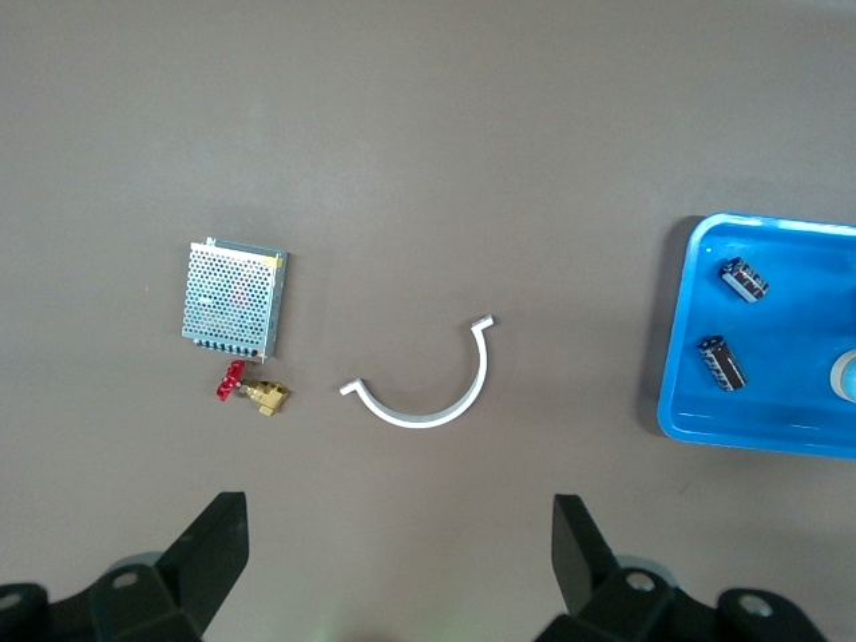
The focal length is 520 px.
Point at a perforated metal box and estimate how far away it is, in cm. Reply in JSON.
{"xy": [236, 280], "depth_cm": 58.3}
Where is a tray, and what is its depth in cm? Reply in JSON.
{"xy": [785, 337], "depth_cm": 60.7}
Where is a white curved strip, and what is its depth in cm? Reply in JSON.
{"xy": [442, 417], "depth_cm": 61.3}
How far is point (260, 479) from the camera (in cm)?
65.9
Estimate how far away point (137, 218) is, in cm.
60.8
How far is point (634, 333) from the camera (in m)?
0.61
